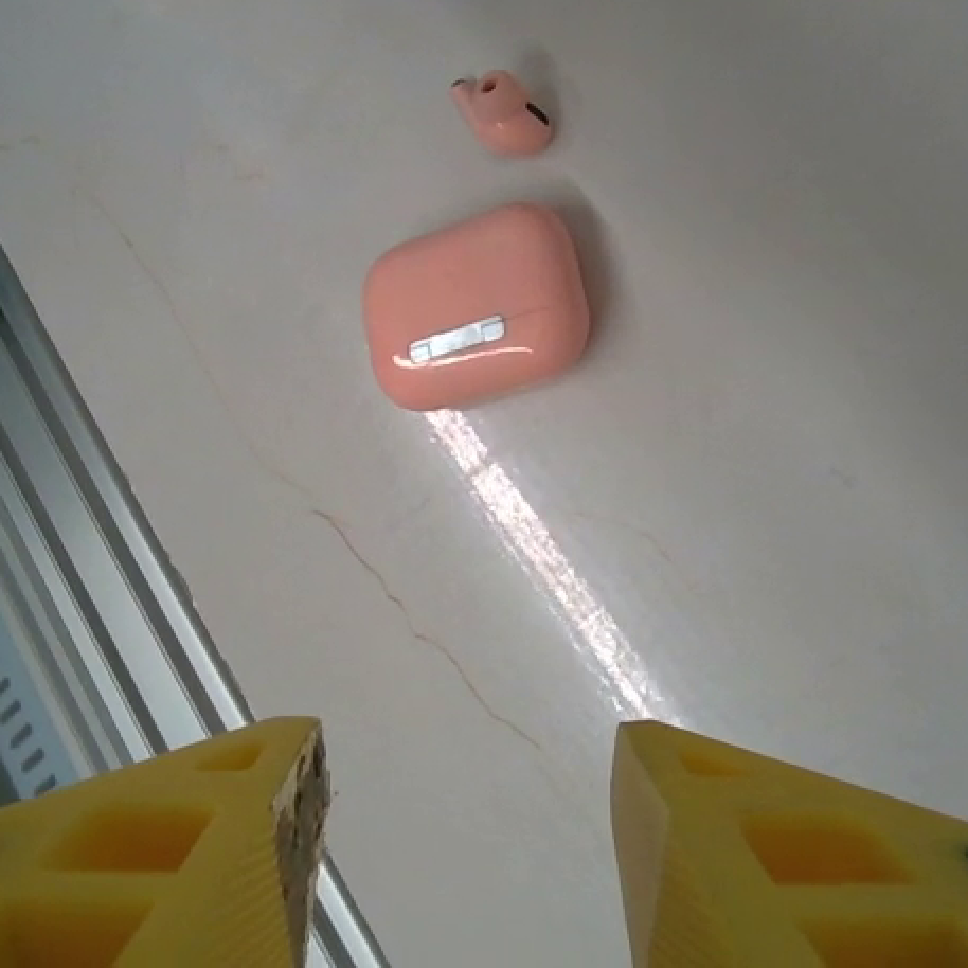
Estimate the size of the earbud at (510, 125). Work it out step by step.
Actual size ~ 2.3 cm
Edges: (473, 81), (534, 154)
Size in pixels = sqrt((534 - 473)**2 + (154 - 81)**2) = 95 px
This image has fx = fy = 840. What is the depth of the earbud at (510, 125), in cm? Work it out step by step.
Distance from the camera = focal length * actual size / size in pixels = 840 * 2.3 / 95 = 20.3 cm
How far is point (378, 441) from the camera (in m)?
0.241
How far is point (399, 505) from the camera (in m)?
0.239
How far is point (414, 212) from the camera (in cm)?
23.1
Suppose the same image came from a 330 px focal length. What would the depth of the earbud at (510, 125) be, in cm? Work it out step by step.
Distance from the camera = focal length * actual size / size in pixels = 330 * 2.3 / 95 = 8.0 cm
